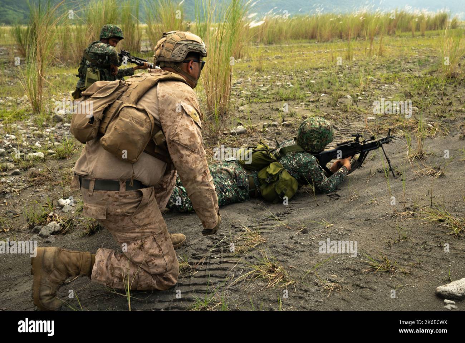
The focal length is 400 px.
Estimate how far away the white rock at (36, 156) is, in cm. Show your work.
Endpoints: (25, 155), (44, 155)
True span: about 20.6 cm
Span in pixels = 44 - 25 = 19 px
Distance = focal length * true span / span in pixels = 400 * 20.6 / 19 = 433.7 cm
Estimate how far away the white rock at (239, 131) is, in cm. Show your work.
Endpoints: (230, 133), (246, 128)
True span: about 21.0 cm
Span in pixels = sqrt((246 - 230)^2 + (133 - 128)^2) = 17 px
Distance = focal length * true span / span in pixels = 400 * 21.0 / 17 = 494.1 cm
